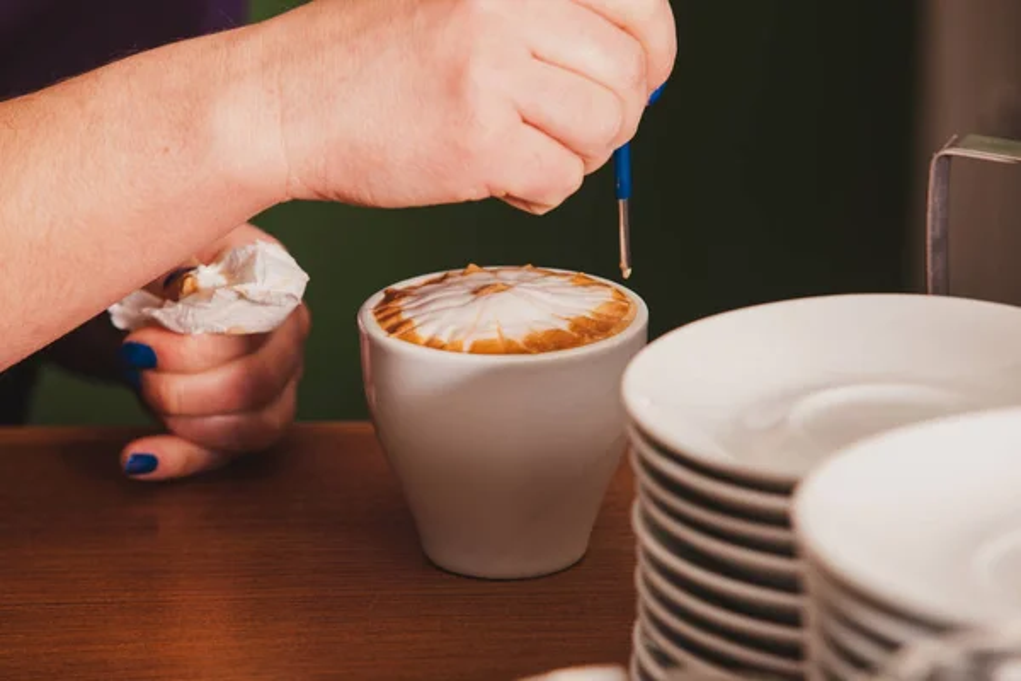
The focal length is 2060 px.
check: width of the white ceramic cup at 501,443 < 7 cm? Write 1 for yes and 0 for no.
0
